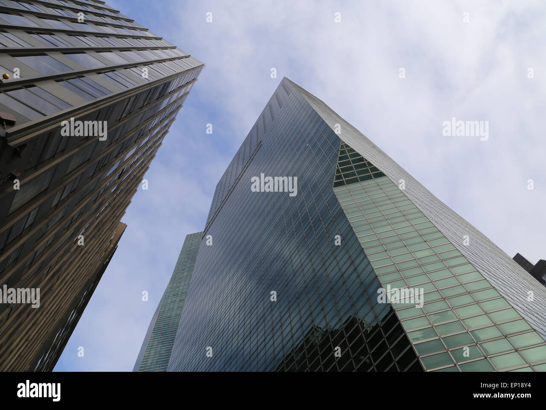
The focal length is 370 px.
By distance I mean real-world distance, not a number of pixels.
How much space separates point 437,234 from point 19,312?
37104 mm

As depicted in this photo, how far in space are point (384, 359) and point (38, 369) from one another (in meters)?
74.1

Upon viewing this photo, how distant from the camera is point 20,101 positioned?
12.6 meters

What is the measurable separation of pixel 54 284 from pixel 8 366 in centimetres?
1042

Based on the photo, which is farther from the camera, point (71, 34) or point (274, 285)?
point (274, 285)

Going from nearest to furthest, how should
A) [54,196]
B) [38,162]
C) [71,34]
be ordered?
[38,162] → [54,196] → [71,34]

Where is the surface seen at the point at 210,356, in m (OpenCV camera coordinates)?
(-11.91, 28.85, 70.85)

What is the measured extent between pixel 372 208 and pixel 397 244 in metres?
8.41

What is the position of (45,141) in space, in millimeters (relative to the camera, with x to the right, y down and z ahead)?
(-8262, -2291, 13482)

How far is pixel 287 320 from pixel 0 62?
4071cm

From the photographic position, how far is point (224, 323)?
7409 centimetres

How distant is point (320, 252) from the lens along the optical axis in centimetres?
4723

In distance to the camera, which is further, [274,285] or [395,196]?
[274,285]

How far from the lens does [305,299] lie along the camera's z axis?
45.1 meters

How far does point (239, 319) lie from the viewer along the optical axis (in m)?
66.0

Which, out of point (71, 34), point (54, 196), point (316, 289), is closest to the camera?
point (54, 196)

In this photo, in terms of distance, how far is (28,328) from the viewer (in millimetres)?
37770

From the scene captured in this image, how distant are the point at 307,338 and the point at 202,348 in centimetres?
4640

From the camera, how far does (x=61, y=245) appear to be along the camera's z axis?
2791cm

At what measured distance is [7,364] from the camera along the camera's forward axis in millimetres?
36336

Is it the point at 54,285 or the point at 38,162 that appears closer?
the point at 38,162

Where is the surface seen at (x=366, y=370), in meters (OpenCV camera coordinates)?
(7.11, 12.54, 28.13)

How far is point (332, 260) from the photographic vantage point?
42.4 m
